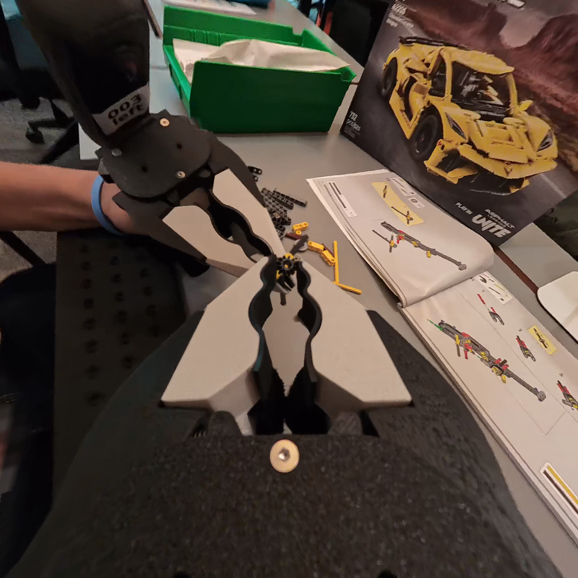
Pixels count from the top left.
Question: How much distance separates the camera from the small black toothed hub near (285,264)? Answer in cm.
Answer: 17.3 cm

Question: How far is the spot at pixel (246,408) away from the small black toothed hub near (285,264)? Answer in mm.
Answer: 114 mm

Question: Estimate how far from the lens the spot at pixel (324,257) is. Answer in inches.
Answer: 12.9 in

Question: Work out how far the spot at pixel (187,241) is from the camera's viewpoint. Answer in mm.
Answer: 168 mm

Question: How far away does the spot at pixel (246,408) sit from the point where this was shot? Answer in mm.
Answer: 73 mm

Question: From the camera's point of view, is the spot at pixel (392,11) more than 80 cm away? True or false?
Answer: false

